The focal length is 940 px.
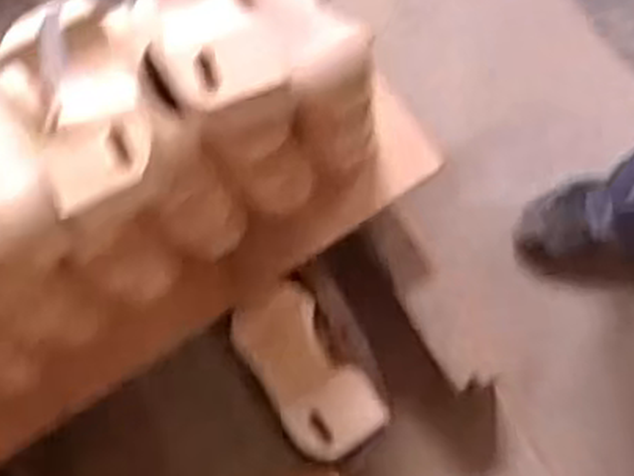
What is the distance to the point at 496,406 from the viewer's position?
3.829 ft

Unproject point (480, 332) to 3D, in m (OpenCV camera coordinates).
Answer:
(0.201, 0.113, 1.170)

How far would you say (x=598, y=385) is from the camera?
1166mm

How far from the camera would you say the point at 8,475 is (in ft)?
3.707

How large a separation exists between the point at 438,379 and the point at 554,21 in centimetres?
52.2

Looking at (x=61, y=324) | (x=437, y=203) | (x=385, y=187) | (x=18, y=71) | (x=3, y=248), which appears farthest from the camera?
(x=437, y=203)

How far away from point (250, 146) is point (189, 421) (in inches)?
18.15

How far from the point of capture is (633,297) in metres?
1.182

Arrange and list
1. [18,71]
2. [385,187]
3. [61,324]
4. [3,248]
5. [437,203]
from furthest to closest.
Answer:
[437,203] → [385,187] → [61,324] → [18,71] → [3,248]

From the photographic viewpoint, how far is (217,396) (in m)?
1.193

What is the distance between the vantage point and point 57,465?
45.28 inches

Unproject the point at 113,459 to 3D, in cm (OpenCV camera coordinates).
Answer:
(-24.3, 26.2, 116.5)

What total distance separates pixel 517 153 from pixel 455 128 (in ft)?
0.286

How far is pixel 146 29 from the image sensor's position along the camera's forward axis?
0.882m

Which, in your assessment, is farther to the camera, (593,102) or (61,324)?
(593,102)

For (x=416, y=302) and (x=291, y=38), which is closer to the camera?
(x=291, y=38)

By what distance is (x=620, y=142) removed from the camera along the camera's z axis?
122.8 centimetres

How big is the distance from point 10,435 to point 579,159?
776 millimetres

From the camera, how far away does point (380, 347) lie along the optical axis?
3.764 ft

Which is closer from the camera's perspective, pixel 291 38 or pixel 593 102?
pixel 291 38

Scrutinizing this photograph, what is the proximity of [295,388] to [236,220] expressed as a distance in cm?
19.2

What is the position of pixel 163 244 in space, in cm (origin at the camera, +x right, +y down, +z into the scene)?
(-16.0, 0.5, 99.7)

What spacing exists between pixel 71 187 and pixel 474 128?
0.655 metres
